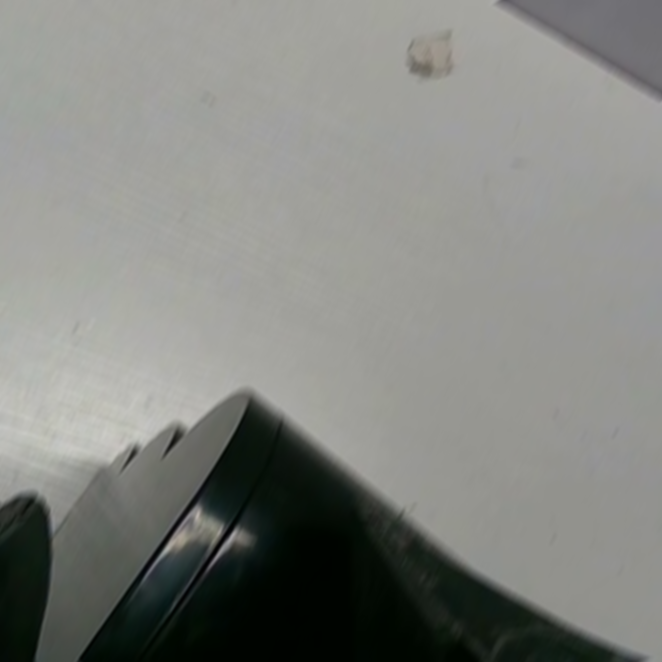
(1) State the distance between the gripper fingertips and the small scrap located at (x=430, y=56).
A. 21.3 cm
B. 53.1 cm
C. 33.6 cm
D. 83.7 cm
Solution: C.
